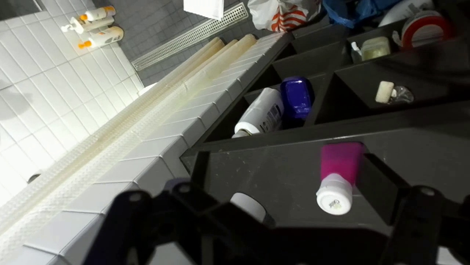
The distance of the white bottle near column 260, row 120 from the white cap near column 335, row 191 is about 32.1 cm.
Between the white cap near column 335, row 191 and the white bottle near column 260, row 120, the greater distance from the camera belongs to the white bottle.
The span of the white cap near column 335, row 191 from edge to edge is 3.9 cm.
